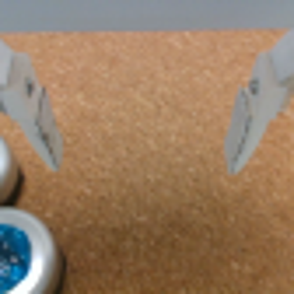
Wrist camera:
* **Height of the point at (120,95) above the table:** 0.0 centimeters.
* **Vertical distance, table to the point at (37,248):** 3.6 centimeters.
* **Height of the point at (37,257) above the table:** 3.6 centimeters.
